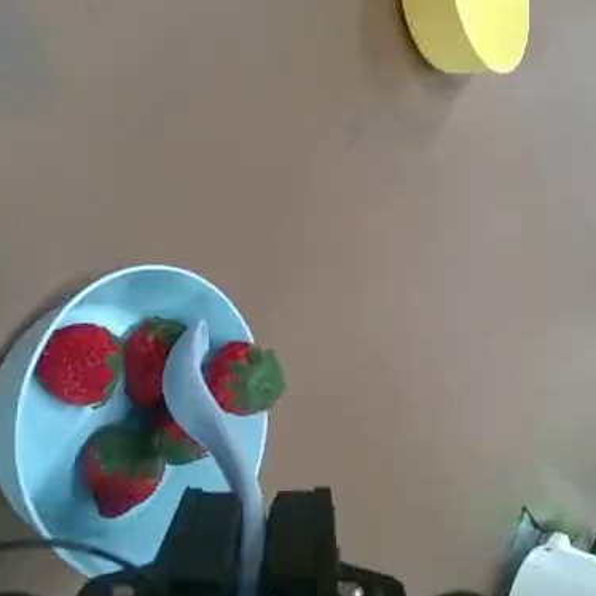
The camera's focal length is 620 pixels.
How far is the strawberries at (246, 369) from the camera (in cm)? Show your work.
True size: about 3.0 cm
Opposite edges: (246, 343), (246, 415)
Size in pixels = 415 - 343 = 72 px
Depth = focal length * true size / size in pixels = 620 * 3.0 / 72 = 25.8 cm
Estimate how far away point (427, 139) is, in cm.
45.2
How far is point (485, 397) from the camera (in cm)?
53.3
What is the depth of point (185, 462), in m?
0.274
